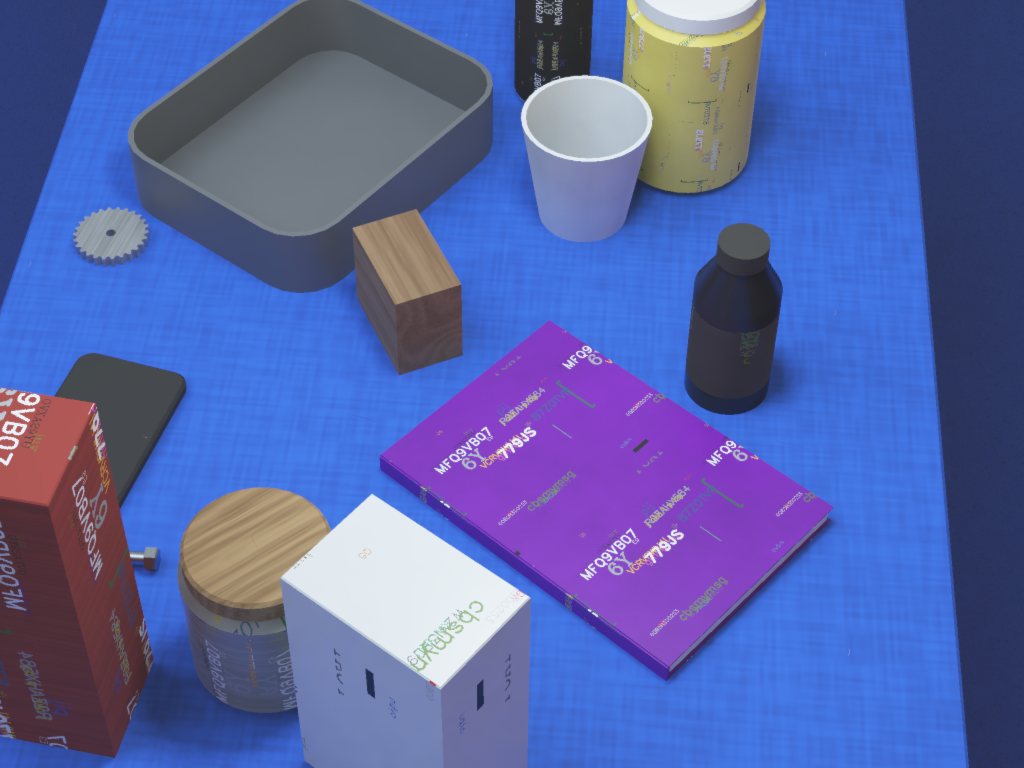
Input: how wide the gear is?
Output: 0.05 m
Input: What would you say the width of the bottle is?
Output: 0.05 m
Input: What's the distance between the box near <405, 650> and the bottle near <733, 323>?
Output: 0.34 m
Input: Estimate how far from the lens the bottle is.
Output: 1.16 m
